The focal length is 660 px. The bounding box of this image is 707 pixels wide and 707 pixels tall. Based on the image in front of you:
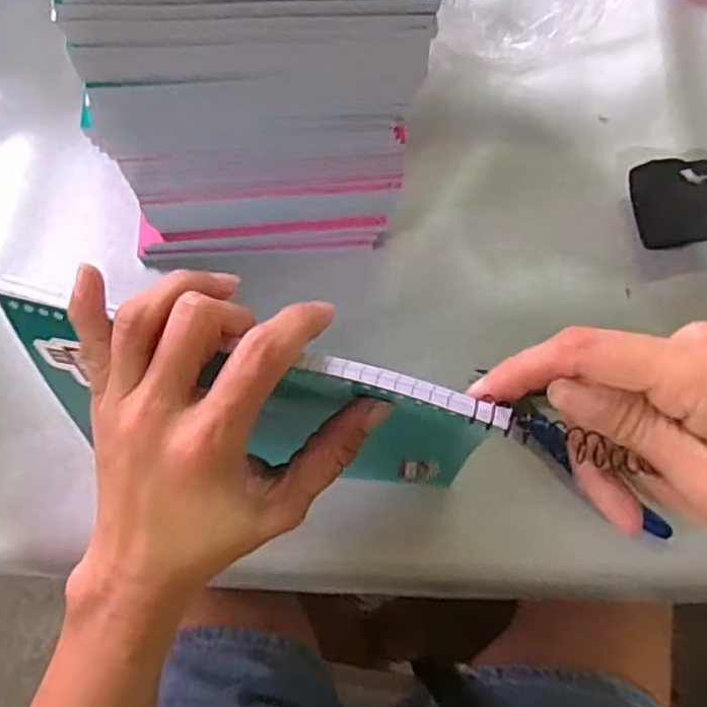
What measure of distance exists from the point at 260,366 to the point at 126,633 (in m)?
0.118

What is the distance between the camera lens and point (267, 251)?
16.73 inches

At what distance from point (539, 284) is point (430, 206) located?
0.087 meters

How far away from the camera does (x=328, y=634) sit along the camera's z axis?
2.469ft

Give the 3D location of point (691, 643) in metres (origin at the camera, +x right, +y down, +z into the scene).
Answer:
(0.540, 0.461, 1.122)

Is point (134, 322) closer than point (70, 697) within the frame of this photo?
Yes

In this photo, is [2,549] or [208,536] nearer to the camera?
[208,536]

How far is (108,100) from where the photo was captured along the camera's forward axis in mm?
283

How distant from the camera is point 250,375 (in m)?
0.225

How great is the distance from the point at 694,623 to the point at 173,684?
0.955 meters

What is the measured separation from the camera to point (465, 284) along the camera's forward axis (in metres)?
0.410

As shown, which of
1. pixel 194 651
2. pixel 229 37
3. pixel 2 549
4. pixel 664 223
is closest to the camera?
pixel 229 37

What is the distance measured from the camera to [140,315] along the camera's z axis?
226mm

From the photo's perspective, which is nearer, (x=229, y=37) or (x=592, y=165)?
(x=229, y=37)

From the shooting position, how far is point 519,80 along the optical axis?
461mm

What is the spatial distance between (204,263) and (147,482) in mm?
215

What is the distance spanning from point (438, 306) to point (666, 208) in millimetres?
157

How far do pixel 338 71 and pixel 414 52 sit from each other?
1.29 inches

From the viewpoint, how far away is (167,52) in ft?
0.865

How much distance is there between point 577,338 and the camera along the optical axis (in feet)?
0.721

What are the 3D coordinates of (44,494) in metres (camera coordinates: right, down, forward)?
(-0.167, 0.075, 0.357)

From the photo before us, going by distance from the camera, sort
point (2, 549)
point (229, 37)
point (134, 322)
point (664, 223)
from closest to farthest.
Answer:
point (134, 322) → point (229, 37) → point (2, 549) → point (664, 223)

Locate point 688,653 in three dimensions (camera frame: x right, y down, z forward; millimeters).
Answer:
(539, 481, 1131)
